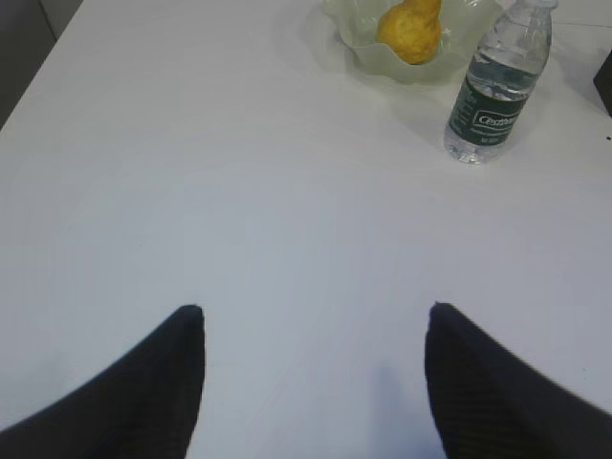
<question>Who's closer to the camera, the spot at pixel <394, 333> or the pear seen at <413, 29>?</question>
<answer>The spot at pixel <394, 333></answer>
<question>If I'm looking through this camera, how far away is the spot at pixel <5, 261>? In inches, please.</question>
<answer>13.3 in</answer>
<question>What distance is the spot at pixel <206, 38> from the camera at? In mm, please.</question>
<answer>517 mm</answer>
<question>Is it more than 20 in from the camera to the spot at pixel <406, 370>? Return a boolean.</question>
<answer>False</answer>
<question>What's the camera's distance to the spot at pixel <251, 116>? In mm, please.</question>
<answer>449 mm</answer>
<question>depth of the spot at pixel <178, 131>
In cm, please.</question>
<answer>42.9 cm</answer>
